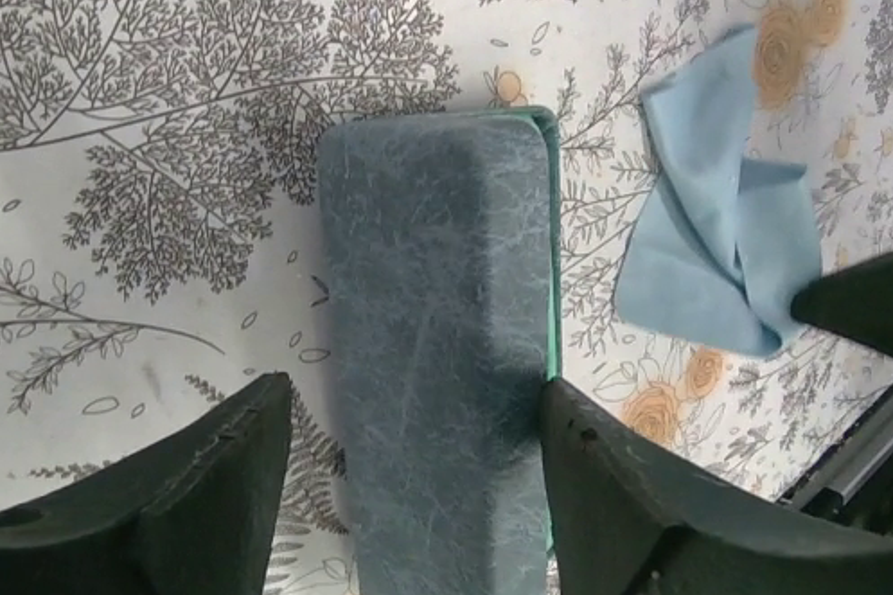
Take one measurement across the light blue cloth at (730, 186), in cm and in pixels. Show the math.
Actual size ≈ 13.3 cm
Edges: (709, 344), (752, 29)
Size in pixels = √((752 - 709)² + (344 - 29)²) = 318 px
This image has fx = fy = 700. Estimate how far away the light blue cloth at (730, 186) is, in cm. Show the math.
Depth = focal length × actual size / size in pixels = 700 × 13.3 / 318 = 29.3 cm
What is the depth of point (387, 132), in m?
0.16
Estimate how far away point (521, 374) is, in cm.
14.4
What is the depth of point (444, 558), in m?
0.17
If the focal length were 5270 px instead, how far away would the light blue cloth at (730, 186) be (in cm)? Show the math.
Depth = focal length × actual size / size in pixels = 5270 × 13.3 / 318 = 220.4 cm
